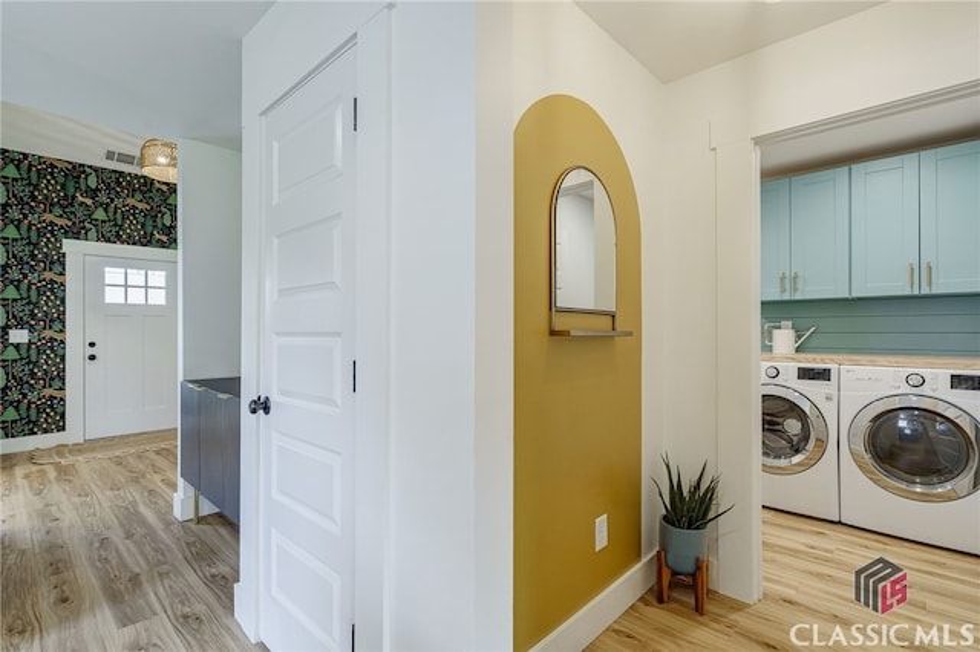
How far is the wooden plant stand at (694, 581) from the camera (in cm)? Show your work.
Edge pixels: (699, 558), (699, 615)
Real span ≈ 23.5 cm
Span in pixels = 615 - 558 = 57 px
Focal length ≈ 470 px
Depth = focal length × real span / span in pixels = 470 × 23.5 / 57 = 193.8 cm
